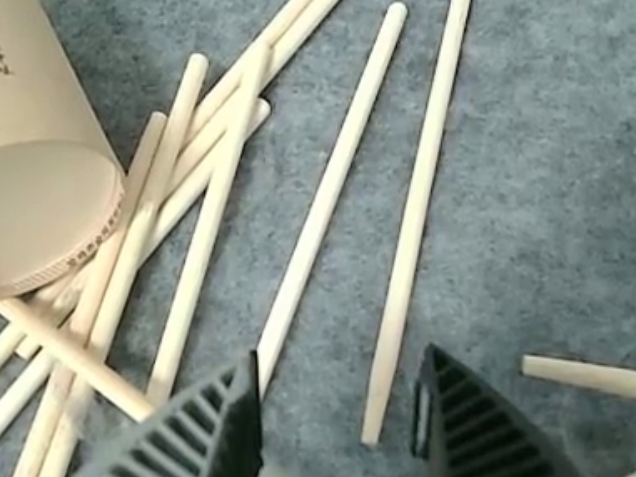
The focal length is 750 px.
The z-distance from the camera to the surface at [77, 50] is 23.7 cm.
The z-distance from the camera to the surface at [616, 185] is 19.1 cm.
The z-distance from the camera to the surface at [444, 142] is 20.4 cm.
The z-distance from the camera to the surface at [30, 82] is 16.5 cm.
The z-distance from the camera to the surface at [448, 347] is 17.9 cm.
The z-distance from the camera to the surface at [77, 367] is 18.0 cm.
From the surface at [77, 100] to the surface at [616, 185] it is 13.2 cm.
The distance between the camera and the surface at [77, 100] comes out to 17.7 cm.
